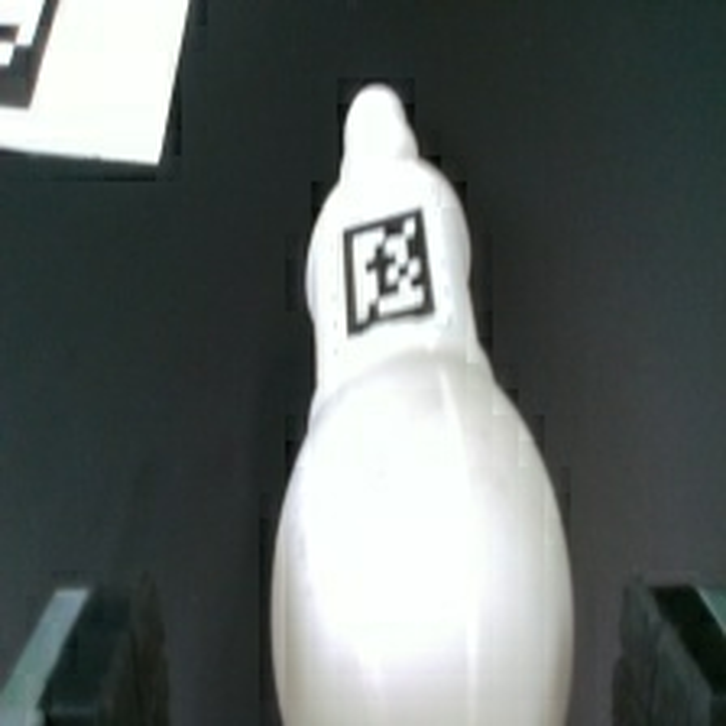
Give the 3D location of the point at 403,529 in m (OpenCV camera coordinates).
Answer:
(0.006, 0.016, 0.084)

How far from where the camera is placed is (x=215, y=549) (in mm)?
139

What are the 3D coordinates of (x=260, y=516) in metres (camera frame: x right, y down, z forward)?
(-0.030, 0.025, 0.141)

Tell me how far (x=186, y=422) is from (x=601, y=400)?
0.404ft

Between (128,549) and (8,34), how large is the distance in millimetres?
136

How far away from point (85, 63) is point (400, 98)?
0.12 m

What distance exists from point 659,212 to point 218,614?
15.9 cm

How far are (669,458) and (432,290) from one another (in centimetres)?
8.8

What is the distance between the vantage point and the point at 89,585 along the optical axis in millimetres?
135

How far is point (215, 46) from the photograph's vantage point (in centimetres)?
19.8

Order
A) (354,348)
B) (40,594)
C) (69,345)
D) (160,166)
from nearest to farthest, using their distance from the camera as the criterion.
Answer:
(354,348) < (40,594) < (69,345) < (160,166)

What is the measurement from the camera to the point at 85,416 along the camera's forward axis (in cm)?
15.0

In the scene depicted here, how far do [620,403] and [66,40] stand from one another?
210 millimetres

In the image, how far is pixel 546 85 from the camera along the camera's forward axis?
194 millimetres

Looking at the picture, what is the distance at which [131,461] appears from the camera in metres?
0.15

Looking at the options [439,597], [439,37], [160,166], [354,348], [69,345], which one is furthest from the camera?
[439,37]

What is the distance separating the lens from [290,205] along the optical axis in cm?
17.4

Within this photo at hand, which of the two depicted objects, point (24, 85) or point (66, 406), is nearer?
point (66, 406)

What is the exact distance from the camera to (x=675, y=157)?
183mm

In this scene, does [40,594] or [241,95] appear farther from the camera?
[241,95]

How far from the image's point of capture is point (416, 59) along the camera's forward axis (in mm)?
197

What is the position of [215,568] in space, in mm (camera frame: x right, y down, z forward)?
(-41, 32, 137)

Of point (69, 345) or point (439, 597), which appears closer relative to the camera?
point (439, 597)
